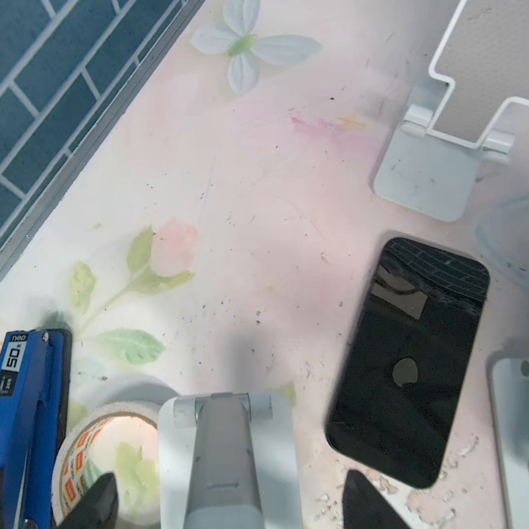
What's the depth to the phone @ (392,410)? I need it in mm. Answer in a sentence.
It's 220 millimeters away.

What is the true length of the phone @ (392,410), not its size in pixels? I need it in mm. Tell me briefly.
Somewhere around 149 millimeters.

